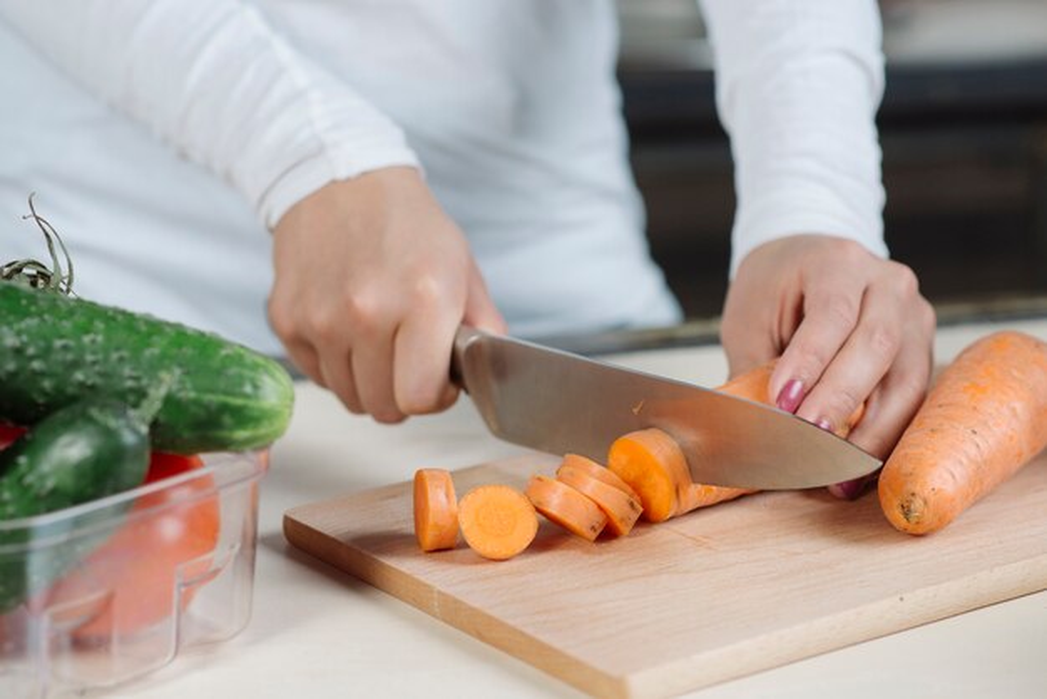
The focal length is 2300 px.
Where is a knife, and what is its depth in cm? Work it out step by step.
Location: (639, 403)
Opposite edges: (452, 370), (873, 470)
Size in pixels = √((873 − 452)² + (470 − 370)²) = 433 px
Real size ≈ 19.4 cm
Depth = focal length × real size ÷ size in pixels = 2300 × 19.4 ÷ 433 = 103.0 cm
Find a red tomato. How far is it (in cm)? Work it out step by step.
Location: (149, 554)
Opposite edges: (86, 637), (208, 477)
Size in pixels = √((208 − 86)² + (637 − 477)²) = 201 px
Real size ≈ 7.4 cm
Depth = focal length × real size ÷ size in pixels = 2300 × 7.4 ÷ 201 = 84.7 cm
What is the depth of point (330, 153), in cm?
113.9
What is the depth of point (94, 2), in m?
1.197
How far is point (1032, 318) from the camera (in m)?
1.370
